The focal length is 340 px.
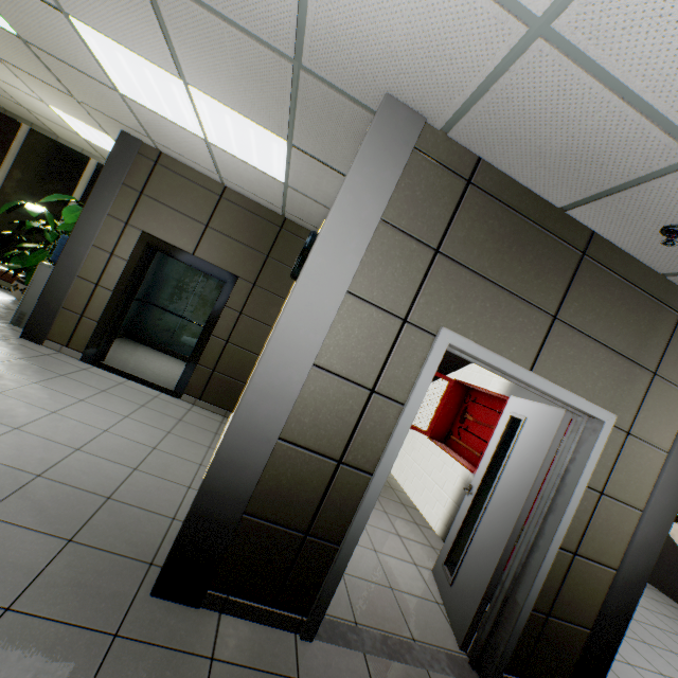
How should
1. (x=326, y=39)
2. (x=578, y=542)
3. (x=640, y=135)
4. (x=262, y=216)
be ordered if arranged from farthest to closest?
(x=262, y=216) → (x=578, y=542) → (x=326, y=39) → (x=640, y=135)

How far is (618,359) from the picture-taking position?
2525 mm

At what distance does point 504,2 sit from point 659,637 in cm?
747

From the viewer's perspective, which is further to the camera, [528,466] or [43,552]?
[528,466]

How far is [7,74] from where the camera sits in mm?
4781

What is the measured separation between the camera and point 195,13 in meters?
2.12

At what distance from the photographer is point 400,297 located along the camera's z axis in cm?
218

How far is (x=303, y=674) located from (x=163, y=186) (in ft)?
18.8

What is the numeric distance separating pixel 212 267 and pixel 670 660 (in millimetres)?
7927

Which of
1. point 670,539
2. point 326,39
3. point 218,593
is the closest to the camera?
point 326,39

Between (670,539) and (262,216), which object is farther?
(670,539)

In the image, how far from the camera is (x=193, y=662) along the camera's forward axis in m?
1.73

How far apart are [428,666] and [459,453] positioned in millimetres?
2907

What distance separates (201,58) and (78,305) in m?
4.00

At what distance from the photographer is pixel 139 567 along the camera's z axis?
6.95 ft

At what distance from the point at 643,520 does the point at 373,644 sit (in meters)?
2.26

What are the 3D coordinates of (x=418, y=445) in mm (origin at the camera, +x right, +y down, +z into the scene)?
(1434, 1909, 6078)

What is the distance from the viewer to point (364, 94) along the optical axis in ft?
7.04

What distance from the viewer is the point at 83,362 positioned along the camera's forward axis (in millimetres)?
4930

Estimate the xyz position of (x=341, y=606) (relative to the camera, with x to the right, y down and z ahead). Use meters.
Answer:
(0.02, 2.03, 2.57)

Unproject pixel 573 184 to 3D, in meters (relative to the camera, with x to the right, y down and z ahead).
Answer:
(1.45, -0.95, 2.09)

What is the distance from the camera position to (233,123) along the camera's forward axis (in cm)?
325

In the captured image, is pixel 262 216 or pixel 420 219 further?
pixel 262 216
